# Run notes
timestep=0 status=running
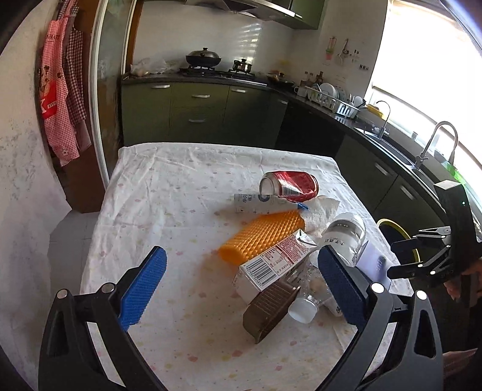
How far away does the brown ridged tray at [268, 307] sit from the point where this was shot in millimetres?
roughly 151 mm
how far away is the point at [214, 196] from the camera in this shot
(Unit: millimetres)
roughly 345 mm
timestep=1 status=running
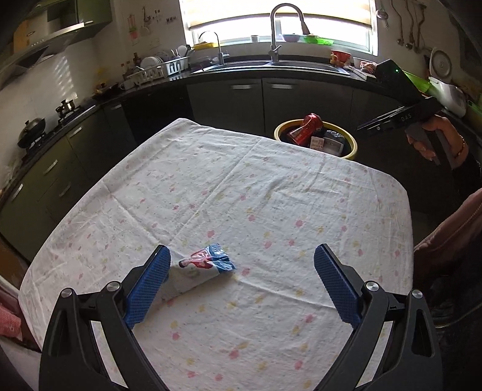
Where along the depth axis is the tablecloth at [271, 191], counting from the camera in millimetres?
roughly 266 mm
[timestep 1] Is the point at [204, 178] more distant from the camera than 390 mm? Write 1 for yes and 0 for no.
0
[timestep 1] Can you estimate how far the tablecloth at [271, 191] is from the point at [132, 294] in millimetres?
roughly 228 mm
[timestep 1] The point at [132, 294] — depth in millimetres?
roughly 63 mm
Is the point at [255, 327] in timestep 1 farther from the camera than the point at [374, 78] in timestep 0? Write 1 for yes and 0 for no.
0
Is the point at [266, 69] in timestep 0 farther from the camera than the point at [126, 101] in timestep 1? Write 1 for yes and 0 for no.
1
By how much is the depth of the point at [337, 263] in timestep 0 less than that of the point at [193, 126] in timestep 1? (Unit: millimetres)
372 mm
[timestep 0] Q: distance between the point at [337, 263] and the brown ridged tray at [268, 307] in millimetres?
roughly 99 mm
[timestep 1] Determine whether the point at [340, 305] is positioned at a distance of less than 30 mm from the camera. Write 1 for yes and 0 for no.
0
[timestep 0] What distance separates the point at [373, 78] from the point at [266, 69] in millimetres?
roughly 1182 mm
